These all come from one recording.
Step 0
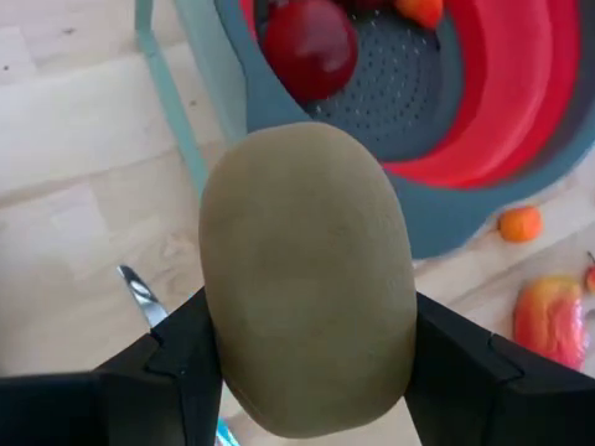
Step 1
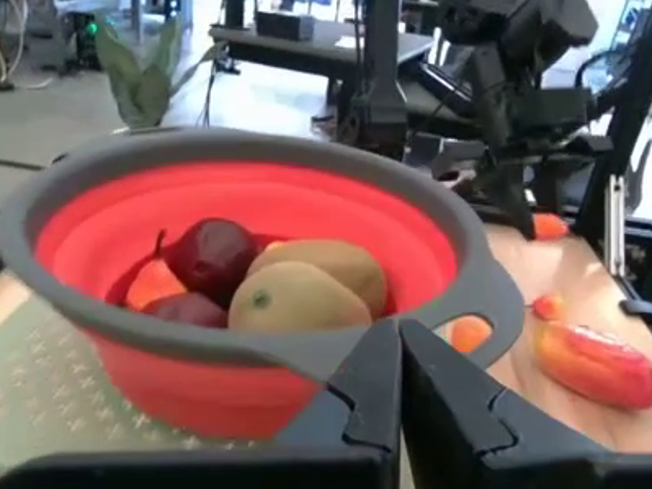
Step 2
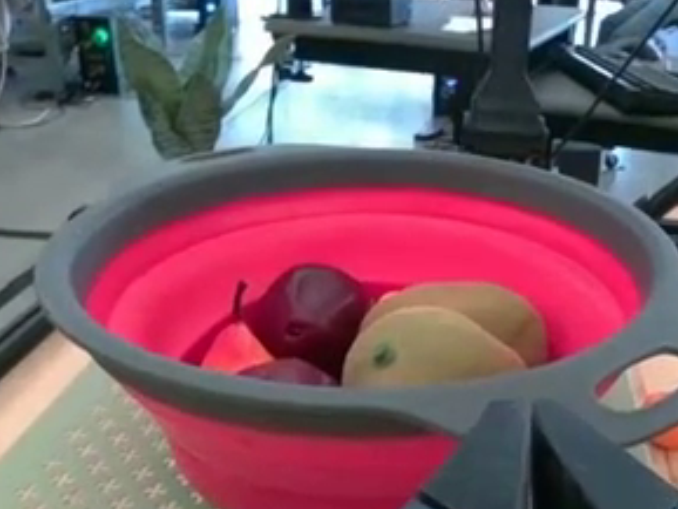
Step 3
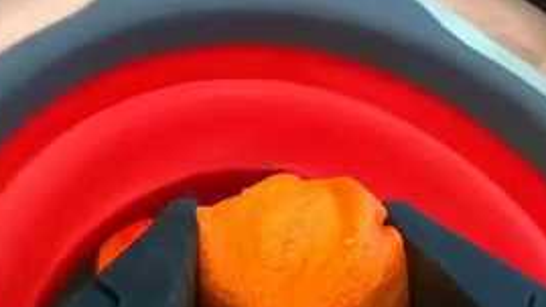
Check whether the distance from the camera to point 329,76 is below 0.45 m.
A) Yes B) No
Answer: A)
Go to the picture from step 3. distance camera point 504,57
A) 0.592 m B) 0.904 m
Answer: A)
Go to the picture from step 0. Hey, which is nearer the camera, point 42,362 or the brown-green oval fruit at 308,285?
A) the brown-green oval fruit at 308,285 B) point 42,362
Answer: A)
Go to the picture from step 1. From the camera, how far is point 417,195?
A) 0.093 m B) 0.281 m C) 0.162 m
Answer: B)
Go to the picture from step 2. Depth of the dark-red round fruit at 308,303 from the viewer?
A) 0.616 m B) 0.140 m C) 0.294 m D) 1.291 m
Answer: C)
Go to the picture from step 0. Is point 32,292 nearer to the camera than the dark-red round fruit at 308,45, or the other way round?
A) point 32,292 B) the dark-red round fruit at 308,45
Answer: B)
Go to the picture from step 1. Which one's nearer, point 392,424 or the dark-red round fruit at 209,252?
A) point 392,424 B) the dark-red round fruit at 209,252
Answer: A)
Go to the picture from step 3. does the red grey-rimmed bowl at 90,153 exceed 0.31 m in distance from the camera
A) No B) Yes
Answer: A)
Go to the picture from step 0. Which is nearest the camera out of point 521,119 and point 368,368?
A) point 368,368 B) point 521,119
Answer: A)
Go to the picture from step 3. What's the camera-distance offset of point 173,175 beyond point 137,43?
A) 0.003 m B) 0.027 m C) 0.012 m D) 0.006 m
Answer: B)
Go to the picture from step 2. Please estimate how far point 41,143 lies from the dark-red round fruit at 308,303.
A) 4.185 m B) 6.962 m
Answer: A)
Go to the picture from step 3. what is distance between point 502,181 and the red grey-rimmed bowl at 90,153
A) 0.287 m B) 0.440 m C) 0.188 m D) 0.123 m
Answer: D)
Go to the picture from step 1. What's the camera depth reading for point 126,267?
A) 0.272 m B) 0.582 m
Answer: A)
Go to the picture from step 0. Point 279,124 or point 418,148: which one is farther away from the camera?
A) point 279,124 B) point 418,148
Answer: B)
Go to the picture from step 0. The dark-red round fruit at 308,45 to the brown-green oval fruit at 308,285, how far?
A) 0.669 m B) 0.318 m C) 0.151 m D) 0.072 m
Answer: C)
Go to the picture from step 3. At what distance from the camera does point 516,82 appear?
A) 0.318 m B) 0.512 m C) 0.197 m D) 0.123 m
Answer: C)
